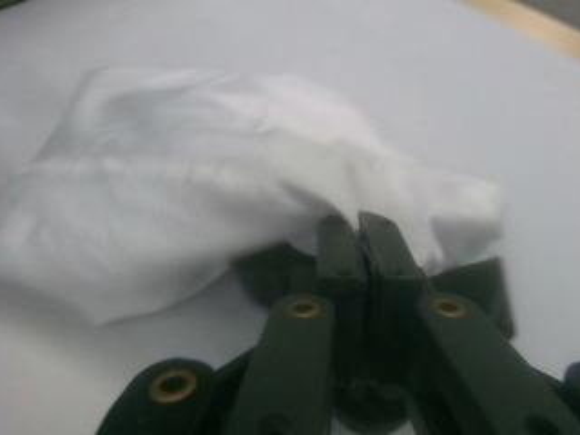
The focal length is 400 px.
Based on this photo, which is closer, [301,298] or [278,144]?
[301,298]

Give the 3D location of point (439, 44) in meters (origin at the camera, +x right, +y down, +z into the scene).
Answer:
(0.117, -0.136, 0.300)

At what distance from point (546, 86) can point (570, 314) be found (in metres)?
0.185

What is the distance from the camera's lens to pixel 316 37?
0.294 meters

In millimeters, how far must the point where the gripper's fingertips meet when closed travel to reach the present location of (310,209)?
19

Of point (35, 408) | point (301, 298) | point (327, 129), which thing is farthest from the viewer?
point (327, 129)

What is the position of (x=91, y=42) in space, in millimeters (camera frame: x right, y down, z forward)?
(-132, -117, 272)

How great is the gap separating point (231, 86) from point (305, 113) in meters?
0.043

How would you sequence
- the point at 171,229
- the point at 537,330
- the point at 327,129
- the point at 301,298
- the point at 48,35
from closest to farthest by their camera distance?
the point at 301,298, the point at 171,229, the point at 537,330, the point at 327,129, the point at 48,35

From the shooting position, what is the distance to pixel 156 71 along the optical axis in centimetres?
21.2

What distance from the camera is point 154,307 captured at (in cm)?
16.2

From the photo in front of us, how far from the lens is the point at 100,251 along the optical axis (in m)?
0.130

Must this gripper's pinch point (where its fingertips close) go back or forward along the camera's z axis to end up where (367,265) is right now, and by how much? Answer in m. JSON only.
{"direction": "back", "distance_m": 0.024}

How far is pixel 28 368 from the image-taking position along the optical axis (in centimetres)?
16.1

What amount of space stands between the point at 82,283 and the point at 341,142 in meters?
0.141

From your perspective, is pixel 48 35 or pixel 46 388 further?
pixel 48 35

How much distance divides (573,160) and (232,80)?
0.715ft

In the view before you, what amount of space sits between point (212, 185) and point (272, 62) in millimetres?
174

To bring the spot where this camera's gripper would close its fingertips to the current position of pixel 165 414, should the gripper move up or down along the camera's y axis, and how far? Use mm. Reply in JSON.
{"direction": "down", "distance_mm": 20}

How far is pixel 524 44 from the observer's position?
0.310m

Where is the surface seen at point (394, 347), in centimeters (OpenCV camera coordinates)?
(2.1, 2.6, 7.8)

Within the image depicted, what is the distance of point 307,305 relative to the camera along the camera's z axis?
2.87 inches

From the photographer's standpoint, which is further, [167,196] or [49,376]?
[49,376]

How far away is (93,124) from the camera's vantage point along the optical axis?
18.5 centimetres

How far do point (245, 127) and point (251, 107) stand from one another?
1.9 cm

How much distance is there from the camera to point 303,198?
124 millimetres

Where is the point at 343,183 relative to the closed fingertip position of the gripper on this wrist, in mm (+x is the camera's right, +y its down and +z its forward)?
(3, -19, 36)
